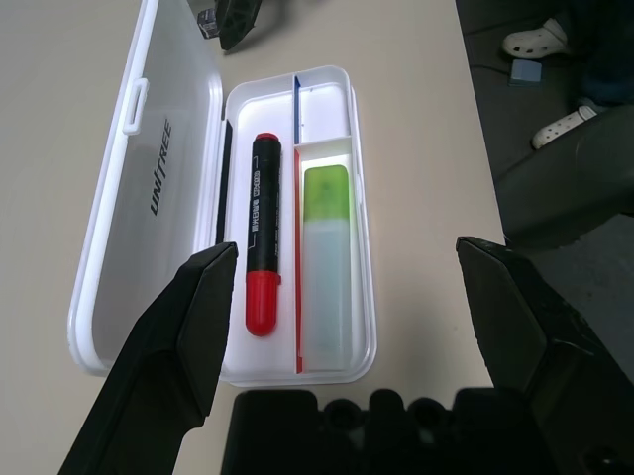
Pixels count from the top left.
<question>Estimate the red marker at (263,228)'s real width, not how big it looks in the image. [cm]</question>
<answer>1.7 centimetres</answer>
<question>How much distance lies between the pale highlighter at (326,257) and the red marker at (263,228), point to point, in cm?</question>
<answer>4.0 centimetres</answer>
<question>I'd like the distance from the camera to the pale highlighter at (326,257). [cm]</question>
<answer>21.8 centimetres</answer>
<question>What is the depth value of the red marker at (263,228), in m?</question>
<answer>0.224 metres</answer>
